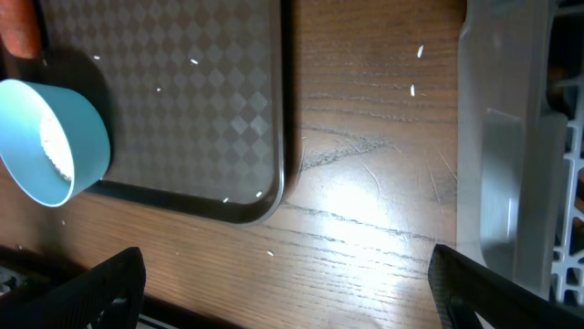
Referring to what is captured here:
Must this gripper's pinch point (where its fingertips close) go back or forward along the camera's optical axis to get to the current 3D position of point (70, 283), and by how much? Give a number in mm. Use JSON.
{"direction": "back", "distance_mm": 25}

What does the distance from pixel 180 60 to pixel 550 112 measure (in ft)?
0.764

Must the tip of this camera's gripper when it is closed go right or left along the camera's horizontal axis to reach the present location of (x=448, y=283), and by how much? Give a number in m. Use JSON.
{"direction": "right", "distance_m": 0.046}

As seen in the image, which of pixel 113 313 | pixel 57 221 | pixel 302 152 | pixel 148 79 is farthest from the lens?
pixel 57 221

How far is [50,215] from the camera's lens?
1.270 ft

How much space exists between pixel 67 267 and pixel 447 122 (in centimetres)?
49.4

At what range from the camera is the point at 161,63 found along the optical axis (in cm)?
24.4

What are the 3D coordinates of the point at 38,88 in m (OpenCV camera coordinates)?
(-0.218, -0.065, 0.255)

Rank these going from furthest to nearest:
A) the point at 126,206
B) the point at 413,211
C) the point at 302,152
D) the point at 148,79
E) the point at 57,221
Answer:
the point at 57,221 → the point at 126,206 → the point at 148,79 → the point at 302,152 → the point at 413,211

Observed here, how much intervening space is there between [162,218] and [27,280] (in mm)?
284

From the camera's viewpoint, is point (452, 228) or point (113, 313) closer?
point (113, 313)

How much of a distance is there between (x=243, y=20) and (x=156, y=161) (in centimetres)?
15.2

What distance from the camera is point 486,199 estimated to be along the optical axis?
0.127 metres

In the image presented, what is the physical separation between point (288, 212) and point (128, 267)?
0.161 metres

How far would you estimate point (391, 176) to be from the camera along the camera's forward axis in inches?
7.88

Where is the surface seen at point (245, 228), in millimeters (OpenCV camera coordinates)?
(-39, 58, 263)

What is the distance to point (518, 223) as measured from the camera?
0.305 feet

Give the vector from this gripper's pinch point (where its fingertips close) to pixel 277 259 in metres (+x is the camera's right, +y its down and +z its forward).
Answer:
(-0.010, 0.049, 0.163)

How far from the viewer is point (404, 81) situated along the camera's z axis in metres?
0.181

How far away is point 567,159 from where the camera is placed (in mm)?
145

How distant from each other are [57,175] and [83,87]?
0.108 metres

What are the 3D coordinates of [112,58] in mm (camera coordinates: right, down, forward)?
(-159, -94, 264)

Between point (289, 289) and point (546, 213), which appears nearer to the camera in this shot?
point (546, 213)

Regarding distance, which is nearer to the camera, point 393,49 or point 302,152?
point 393,49

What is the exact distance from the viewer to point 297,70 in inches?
8.08

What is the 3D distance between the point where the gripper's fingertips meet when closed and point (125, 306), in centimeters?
4.9

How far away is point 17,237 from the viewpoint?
0.441m
